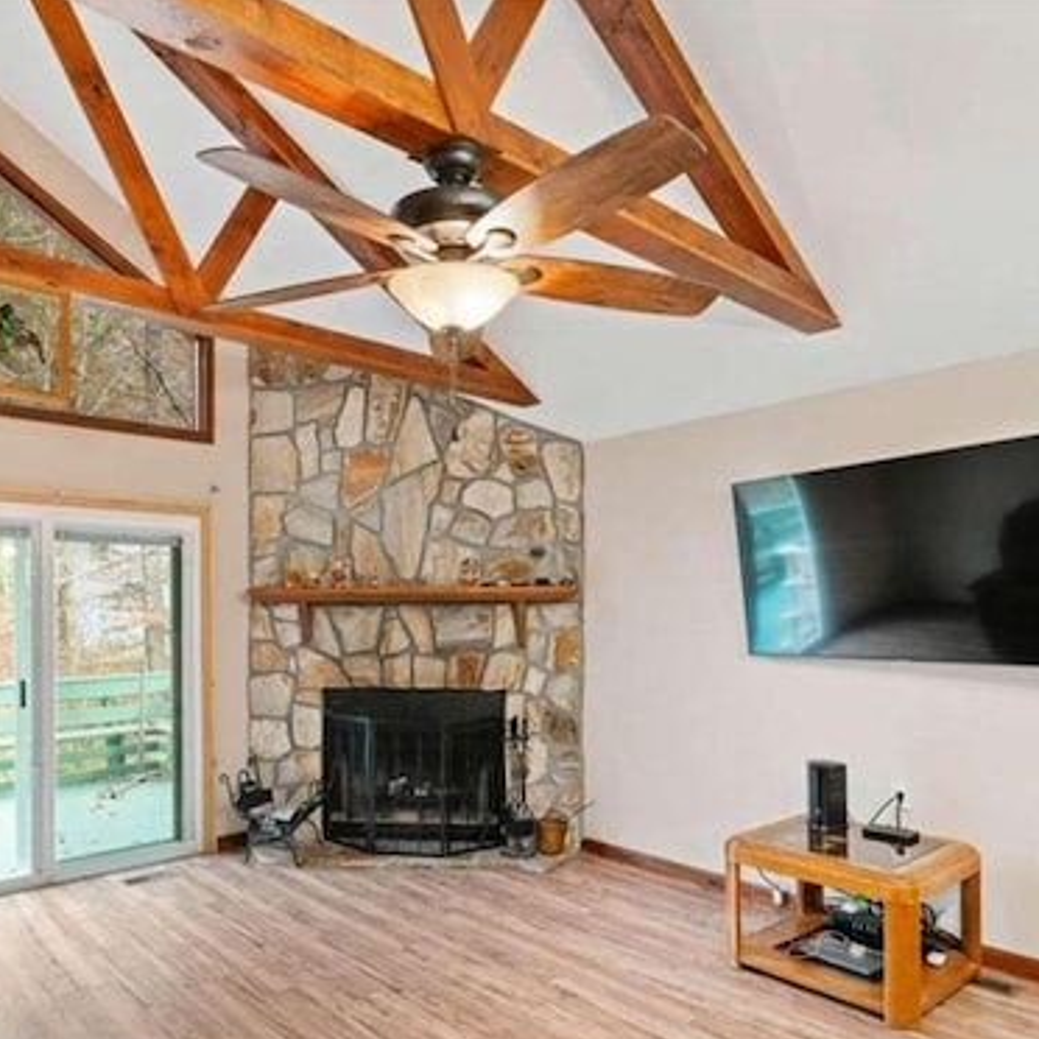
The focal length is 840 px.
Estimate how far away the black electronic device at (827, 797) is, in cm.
339.8
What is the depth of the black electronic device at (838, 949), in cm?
321.0
